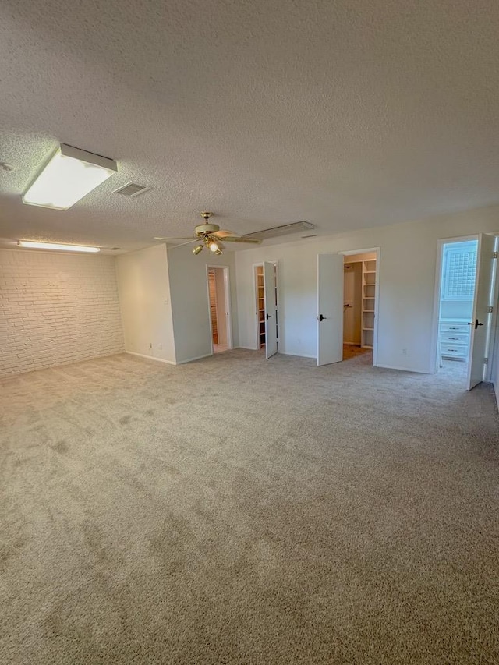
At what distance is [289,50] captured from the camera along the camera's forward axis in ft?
3.84

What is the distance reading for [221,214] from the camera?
3.61 meters

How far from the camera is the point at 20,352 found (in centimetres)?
552

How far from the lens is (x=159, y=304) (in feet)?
19.0

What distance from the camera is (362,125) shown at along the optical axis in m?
1.72

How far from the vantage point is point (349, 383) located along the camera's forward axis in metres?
4.18

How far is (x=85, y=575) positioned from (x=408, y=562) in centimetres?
176

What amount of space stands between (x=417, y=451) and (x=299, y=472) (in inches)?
43.6

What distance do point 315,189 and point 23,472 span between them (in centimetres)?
385

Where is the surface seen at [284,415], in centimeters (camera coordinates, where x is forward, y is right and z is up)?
(322, 42, -98)

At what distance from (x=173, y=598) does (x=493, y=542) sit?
181 cm

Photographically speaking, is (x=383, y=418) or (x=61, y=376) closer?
(x=383, y=418)

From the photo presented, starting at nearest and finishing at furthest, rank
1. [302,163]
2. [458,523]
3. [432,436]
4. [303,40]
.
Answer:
1. [303,40]
2. [458,523]
3. [302,163]
4. [432,436]

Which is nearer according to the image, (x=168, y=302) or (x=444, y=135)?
(x=444, y=135)

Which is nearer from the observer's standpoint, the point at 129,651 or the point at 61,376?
the point at 129,651

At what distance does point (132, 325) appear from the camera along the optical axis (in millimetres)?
6723

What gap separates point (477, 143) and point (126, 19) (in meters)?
2.36

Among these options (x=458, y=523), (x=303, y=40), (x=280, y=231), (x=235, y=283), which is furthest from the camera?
(x=235, y=283)

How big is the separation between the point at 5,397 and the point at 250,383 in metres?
3.85

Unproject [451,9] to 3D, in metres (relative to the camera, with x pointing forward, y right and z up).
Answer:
(1.01, 0.75, 1.21)

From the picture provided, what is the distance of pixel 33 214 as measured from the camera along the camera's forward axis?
3.21 m

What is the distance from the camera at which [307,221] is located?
4113 millimetres

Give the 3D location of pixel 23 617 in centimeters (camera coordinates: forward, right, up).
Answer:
(129, -108, -136)
